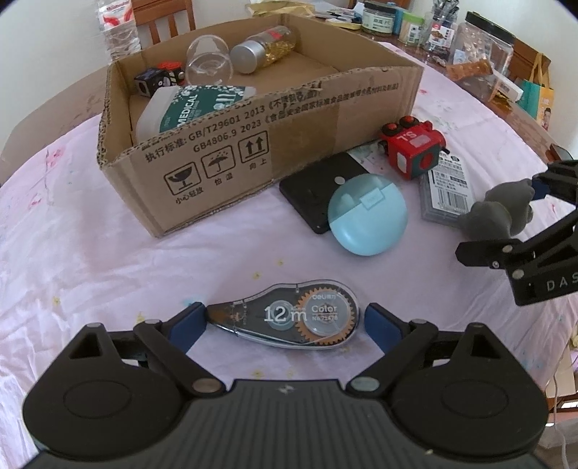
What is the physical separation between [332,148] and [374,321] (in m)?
0.137

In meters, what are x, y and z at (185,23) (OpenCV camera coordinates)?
(-0.429, -0.936, 0.808)

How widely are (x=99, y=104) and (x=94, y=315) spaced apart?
340mm

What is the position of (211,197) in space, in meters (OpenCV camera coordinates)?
(-0.050, -0.030, 0.175)

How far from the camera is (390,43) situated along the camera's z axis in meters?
0.411

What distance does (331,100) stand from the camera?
0.519ft

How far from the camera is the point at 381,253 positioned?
17.3 cm

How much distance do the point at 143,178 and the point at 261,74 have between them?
225 millimetres

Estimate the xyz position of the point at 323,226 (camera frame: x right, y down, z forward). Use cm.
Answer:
(2.5, -1.1, 17.7)

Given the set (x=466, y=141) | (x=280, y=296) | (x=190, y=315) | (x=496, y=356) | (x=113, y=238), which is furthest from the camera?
(x=466, y=141)

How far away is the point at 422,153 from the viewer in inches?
7.08

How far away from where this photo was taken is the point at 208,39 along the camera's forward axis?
9.67 inches

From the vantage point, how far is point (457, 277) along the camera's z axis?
16.3cm

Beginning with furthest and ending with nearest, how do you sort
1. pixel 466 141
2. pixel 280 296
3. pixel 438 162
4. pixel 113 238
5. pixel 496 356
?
pixel 466 141 → pixel 438 162 → pixel 113 238 → pixel 280 296 → pixel 496 356

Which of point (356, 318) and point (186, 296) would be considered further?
point (186, 296)

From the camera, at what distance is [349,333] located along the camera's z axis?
13.4 centimetres

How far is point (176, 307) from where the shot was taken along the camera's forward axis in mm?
154

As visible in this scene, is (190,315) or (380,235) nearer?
(190,315)

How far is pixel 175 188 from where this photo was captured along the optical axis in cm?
15.0

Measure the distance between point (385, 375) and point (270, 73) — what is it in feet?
1.062

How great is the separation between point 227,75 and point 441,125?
24.6 centimetres

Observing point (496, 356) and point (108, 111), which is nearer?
point (496, 356)

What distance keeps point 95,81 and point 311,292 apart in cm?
56.0
